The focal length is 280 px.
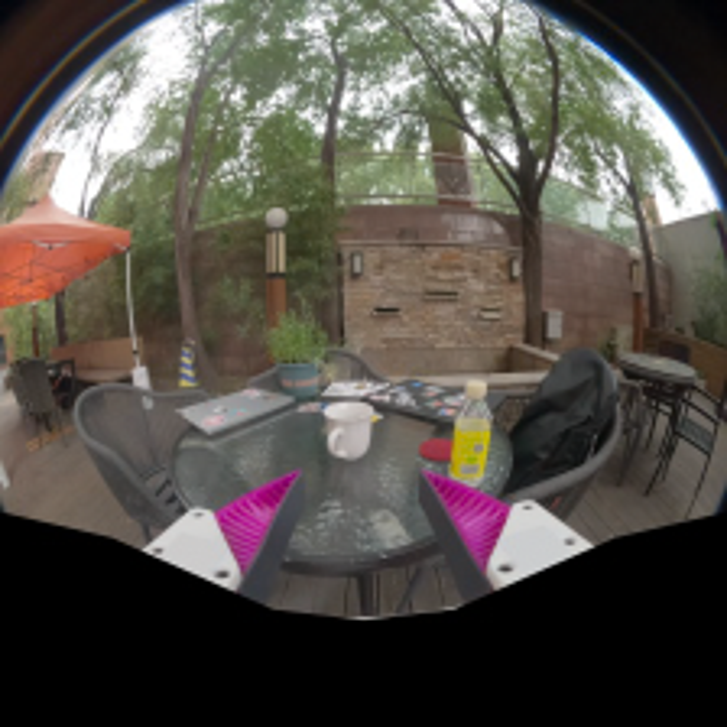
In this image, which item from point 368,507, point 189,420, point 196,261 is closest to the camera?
point 368,507

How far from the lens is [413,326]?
364.4 cm

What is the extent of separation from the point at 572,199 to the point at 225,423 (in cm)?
552.2

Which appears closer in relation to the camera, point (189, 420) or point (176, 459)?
point (176, 459)

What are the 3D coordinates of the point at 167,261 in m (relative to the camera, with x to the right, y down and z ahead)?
(-2.573, -1.307, 2.829)

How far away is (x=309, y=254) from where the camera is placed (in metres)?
3.006

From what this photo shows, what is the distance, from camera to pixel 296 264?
2.962m

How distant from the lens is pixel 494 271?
136.78 inches

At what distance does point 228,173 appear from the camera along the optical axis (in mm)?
2786

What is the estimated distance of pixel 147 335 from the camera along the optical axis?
3.117 meters

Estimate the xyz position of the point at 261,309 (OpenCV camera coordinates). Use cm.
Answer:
(-113.8, -56.9, 292.7)

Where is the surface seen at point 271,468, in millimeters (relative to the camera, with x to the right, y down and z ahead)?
(-175, 199, 480)

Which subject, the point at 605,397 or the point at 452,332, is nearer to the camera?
the point at 605,397

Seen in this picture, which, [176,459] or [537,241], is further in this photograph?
[537,241]

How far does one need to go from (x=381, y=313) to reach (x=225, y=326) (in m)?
2.017

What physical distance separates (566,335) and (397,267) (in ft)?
9.729

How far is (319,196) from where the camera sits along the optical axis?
2.902m

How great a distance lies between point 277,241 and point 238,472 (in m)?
2.651

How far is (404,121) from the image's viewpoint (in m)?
2.987

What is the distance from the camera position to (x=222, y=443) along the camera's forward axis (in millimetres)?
569

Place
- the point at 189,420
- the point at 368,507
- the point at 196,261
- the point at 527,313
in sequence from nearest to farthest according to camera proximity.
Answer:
the point at 368,507 < the point at 189,420 < the point at 196,261 < the point at 527,313

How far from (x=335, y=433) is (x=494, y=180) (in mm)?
4396

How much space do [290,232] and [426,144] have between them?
240.1 centimetres
